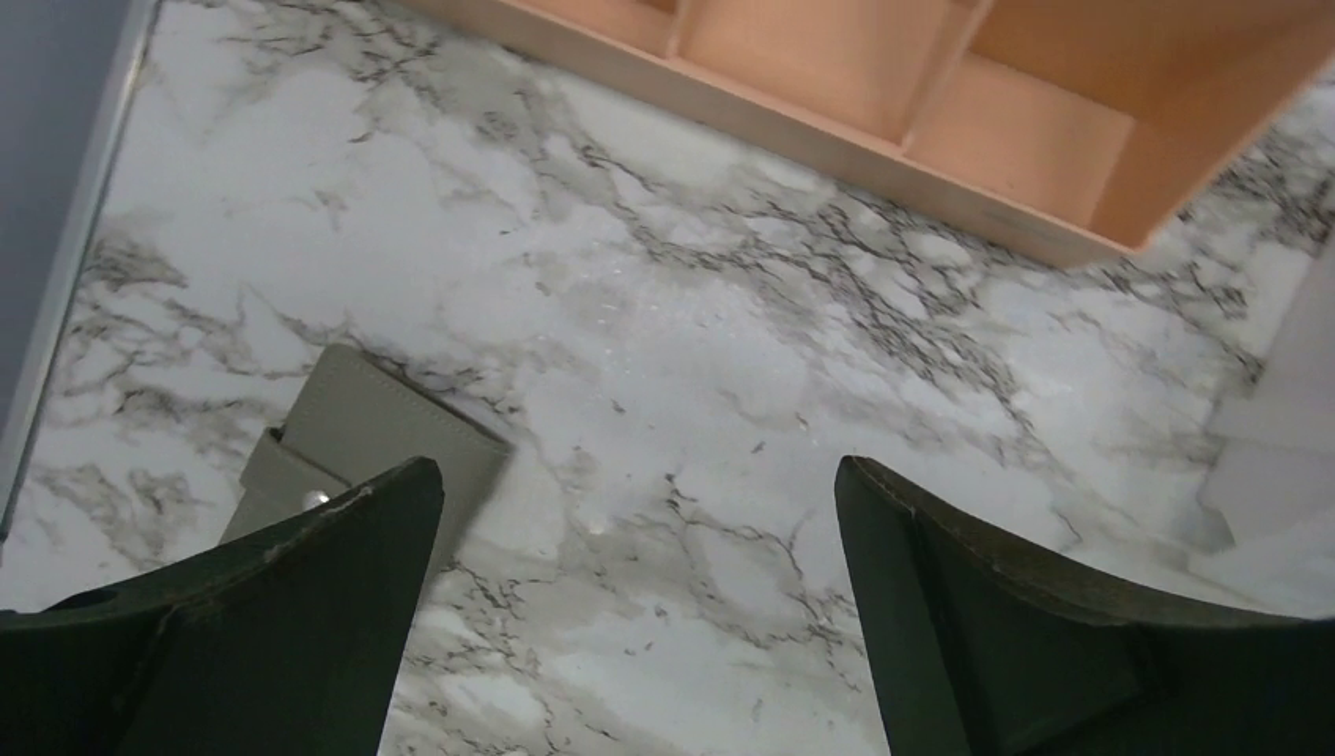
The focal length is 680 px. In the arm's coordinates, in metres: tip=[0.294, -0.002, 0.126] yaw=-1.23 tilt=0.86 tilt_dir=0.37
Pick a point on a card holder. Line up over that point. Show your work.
Card holder: pixel (364, 424)
Spot straight below the gripper: (661, 432)
Error right in the picture: about -0.108 m
Error up in the picture: about 0.003 m
Picture right, in the arm's axes = (cos(yaw), sin(yaw)) = (cos(-1.23), sin(-1.23)) = (0.334, -0.942)
Picture up, in the arm's axes = (-sin(yaw), cos(yaw)) = (0.942, 0.334)
Move = error right * picture right + error up * picture up = -0.108 * (0.334, -0.942) + 0.003 * (0.942, 0.334) = (-0.033, 0.103) m
Target = tip + move = (0.294, -0.002) + (-0.033, 0.103) = (0.261, 0.101) m
Length of the move = sqrt((-0.033)^2 + 0.103^2) = 0.108 m
Lined up before the move (within 0.02 m)? 0.108 >= 0.02, so no
